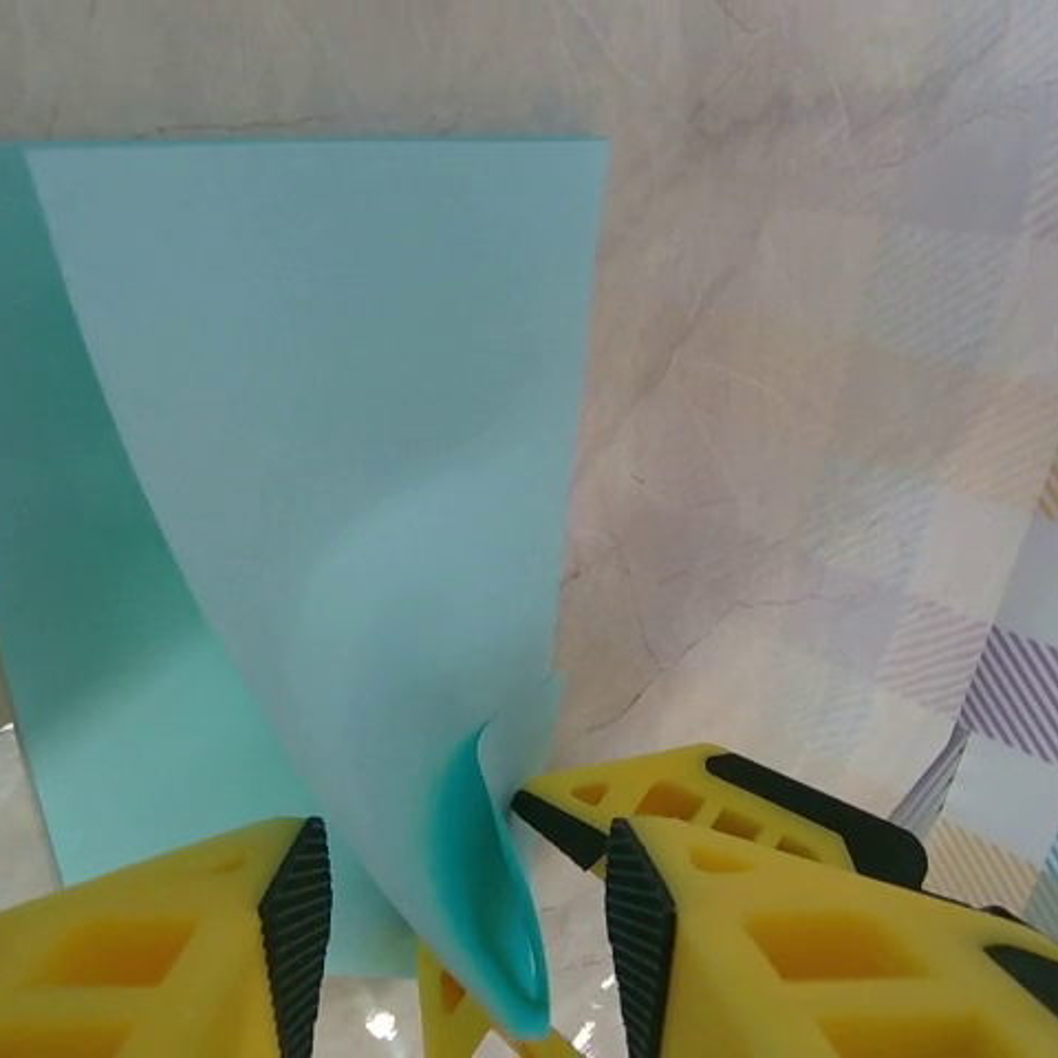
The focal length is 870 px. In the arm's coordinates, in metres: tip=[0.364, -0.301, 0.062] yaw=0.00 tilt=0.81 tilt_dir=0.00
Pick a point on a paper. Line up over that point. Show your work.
Paper: at (318, 450)
Where the gripper would land: (246, 701)
Offset right in the picture ≈ 0.015 m
Offset up in the picture ≈ 0.033 m
Picture right, in the arm's axes = (cos(yaw), sin(yaw)) = (cos(0.00), sin(0.00)) = (1.000, 0.000)
Picture up, in the arm's axes = (-sin(yaw), cos(yaw)) = (0.000, 1.000)
Move = offset right * picture right + offset up * picture up = 0.015 * (1.000, 0.000) + 0.033 * (0.000, 1.000) = (0.015, 0.033) m
New position = tip + move = (0.364, -0.301) + (0.015, 0.033) = (0.379, -0.268) m
Distance to move = sqrt(0.015^2 + 0.033^2) = 0.036 m
Lined up before the move (within 0.02 m)? 0.036 >= 0.02, so no
